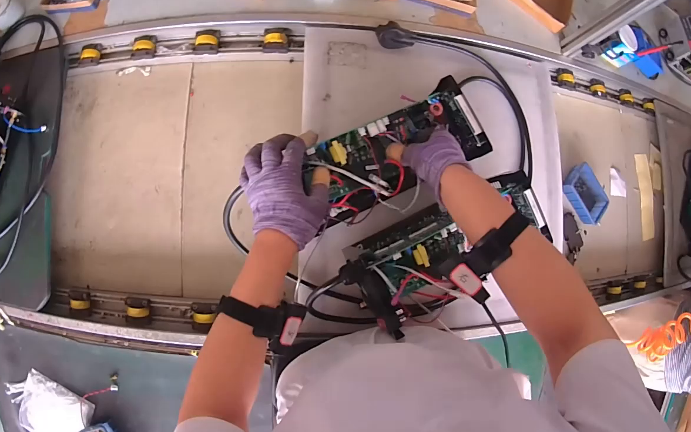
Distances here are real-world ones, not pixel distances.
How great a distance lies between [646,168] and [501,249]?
108.9 cm

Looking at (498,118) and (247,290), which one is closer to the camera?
(247,290)

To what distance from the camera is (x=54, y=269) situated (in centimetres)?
64.2

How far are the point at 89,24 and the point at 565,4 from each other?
4.261 feet

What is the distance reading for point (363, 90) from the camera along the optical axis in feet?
2.184

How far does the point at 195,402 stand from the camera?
0.336 meters

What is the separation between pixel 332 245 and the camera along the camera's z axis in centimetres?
65.4

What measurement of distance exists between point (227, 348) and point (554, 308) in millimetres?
344

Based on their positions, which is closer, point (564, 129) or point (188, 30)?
point (188, 30)

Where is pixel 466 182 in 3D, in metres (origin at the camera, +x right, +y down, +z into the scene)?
(0.134, -0.037, 0.385)

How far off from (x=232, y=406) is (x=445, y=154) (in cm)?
37.8

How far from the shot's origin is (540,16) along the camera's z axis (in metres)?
0.743

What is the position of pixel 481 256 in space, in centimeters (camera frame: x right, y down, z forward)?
(15.0, 4.4, 37.6)

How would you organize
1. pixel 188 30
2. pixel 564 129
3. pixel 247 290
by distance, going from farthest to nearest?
pixel 564 129 → pixel 188 30 → pixel 247 290

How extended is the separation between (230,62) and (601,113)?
1.059 meters

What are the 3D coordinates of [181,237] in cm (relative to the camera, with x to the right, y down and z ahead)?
(-33.3, 4.5, 68.4)

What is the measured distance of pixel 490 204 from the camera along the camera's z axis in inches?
14.86

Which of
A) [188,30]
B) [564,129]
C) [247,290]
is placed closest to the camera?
[247,290]

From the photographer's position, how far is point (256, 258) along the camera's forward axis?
403 millimetres

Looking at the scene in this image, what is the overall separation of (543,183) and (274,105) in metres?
0.627

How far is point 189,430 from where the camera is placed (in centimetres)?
30.7

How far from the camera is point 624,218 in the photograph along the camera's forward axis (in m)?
0.899
